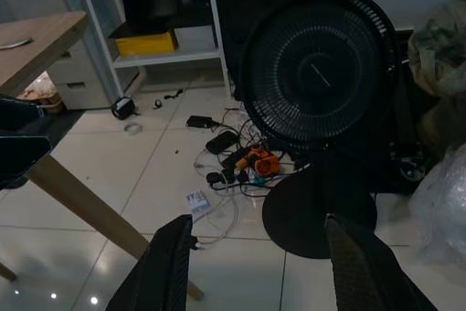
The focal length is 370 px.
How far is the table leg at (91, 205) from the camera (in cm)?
58.9
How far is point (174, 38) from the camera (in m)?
1.51
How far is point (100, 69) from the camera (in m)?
1.58
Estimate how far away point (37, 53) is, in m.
0.41
